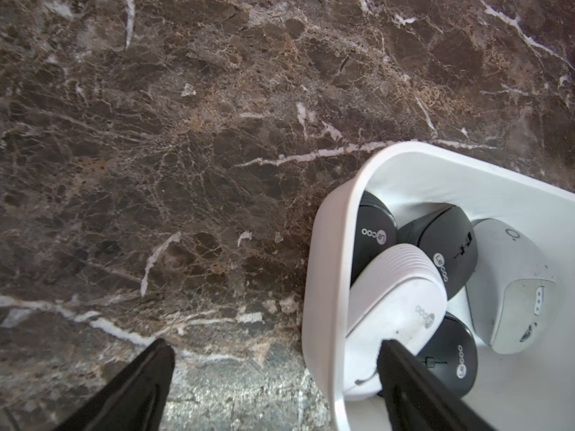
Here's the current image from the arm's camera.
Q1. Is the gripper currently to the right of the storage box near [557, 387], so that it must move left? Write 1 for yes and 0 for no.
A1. 0

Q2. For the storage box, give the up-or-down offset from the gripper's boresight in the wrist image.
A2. down: 11.6 centimeters

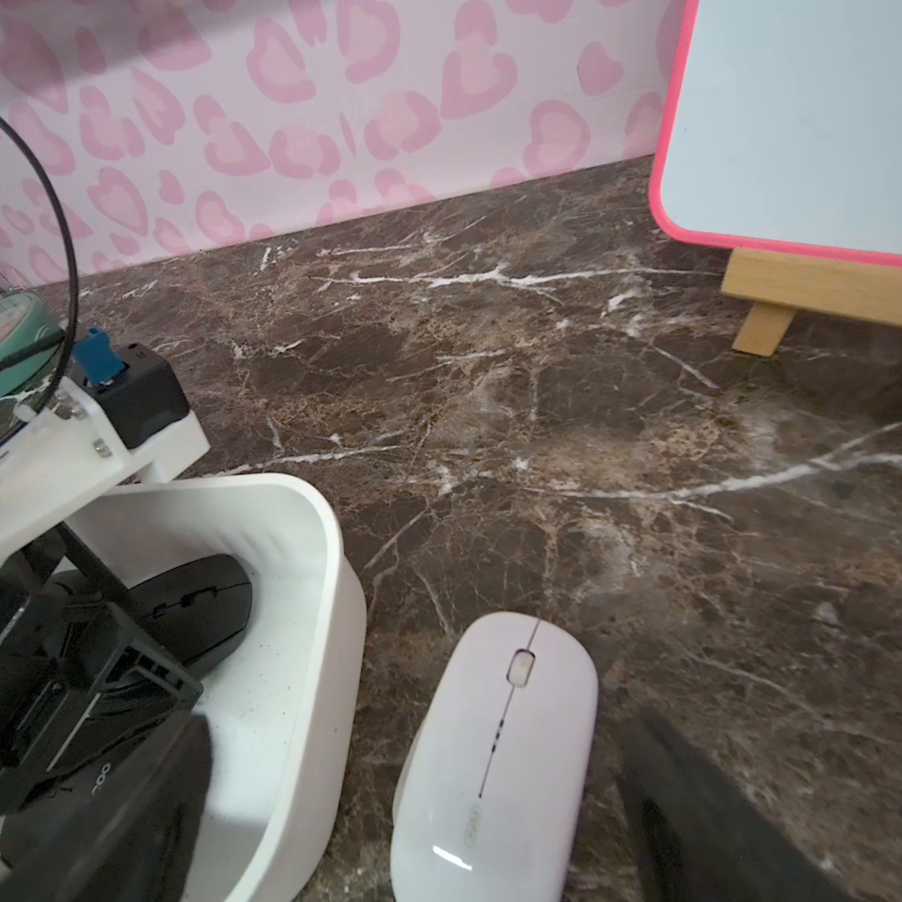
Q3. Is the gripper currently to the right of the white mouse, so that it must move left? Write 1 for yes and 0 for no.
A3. 0

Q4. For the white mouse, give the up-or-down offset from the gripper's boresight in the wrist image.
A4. down: 8.0 centimeters

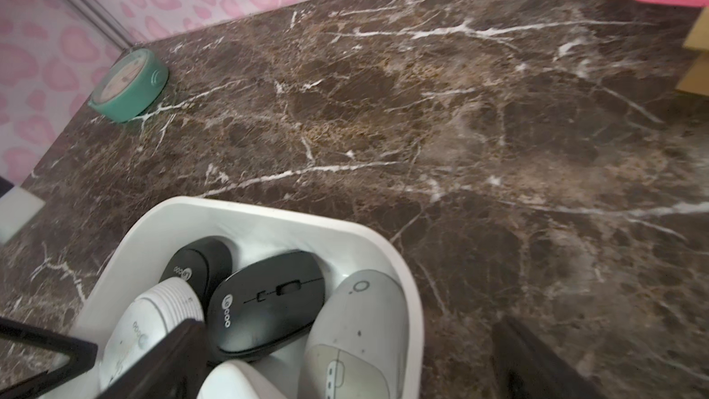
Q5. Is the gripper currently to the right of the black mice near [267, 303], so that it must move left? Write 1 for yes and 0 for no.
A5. 1

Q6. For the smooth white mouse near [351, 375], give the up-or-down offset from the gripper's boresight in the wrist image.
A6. down: 7.4 centimeters

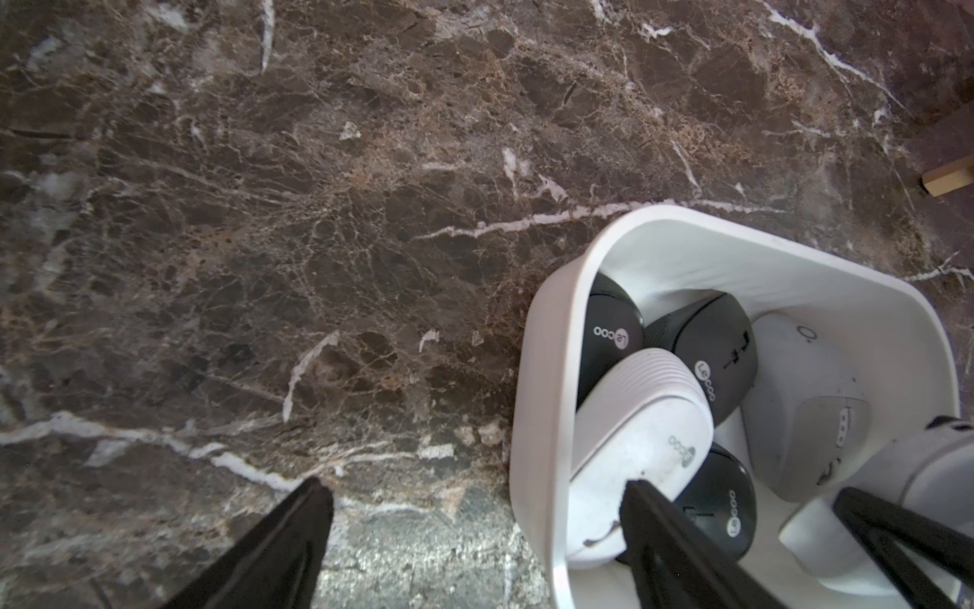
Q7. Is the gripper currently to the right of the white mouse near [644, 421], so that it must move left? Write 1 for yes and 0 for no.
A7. 0

